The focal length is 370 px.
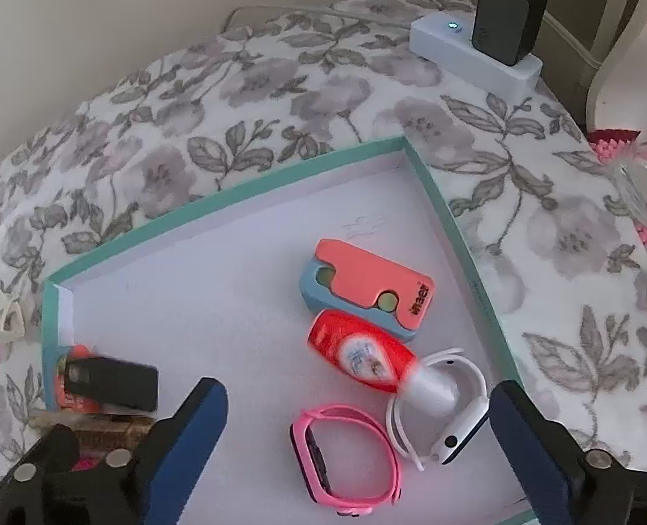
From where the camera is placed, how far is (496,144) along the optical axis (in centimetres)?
24.1

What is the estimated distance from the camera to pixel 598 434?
15.3 centimetres

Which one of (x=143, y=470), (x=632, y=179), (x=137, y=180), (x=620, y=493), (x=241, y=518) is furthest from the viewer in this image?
(x=137, y=180)

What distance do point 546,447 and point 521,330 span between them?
0.14m

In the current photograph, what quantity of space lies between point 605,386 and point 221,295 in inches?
9.69

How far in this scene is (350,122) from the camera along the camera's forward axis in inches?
10.61

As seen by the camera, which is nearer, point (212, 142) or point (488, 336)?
point (488, 336)

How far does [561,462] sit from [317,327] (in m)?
0.14

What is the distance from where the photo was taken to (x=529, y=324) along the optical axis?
0.619 feet

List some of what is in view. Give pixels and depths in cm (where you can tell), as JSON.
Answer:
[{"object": "coral-and-blue case", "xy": [366, 288], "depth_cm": 19.3}, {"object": "white watch", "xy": [446, 420]}, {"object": "power strip", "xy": [452, 47], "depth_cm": 25.7}, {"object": "pink watch", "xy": [343, 463], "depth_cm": 17.7}, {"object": "red bottle", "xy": [360, 348], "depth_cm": 17.0}]

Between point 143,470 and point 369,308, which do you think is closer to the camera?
point 143,470

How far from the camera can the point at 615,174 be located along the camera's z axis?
0.22 meters

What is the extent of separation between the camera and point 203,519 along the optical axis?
6.90 inches

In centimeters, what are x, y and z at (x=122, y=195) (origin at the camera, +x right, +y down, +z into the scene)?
(-17.6, -5.9, 28.7)

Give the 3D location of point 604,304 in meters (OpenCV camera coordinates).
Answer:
(0.175, 0.025, 0.182)

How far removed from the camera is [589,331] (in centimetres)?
17.8

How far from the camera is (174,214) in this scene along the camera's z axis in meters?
0.23

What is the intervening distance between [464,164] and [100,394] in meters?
0.27
